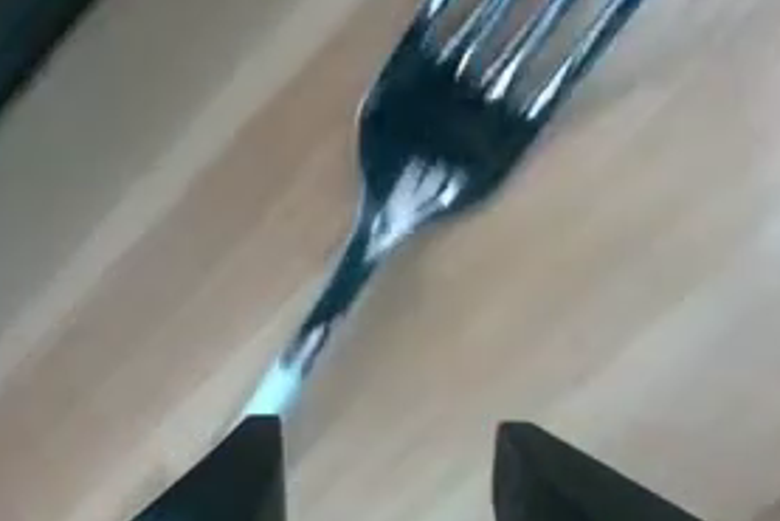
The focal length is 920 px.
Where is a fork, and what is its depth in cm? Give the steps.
Position in the image: (460, 102)
Edge pixels: (397, 48), (530, 144)
Size in the image = √((530 − 397)² + (144 − 48)²) = 164 px
Real size ≈ 2.5 cm
Depth = focal length × real size / size in the image = 920 × 2.5 / 164 = 14.0 cm
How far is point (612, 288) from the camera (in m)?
0.144
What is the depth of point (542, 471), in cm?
8.9
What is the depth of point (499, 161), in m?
0.140
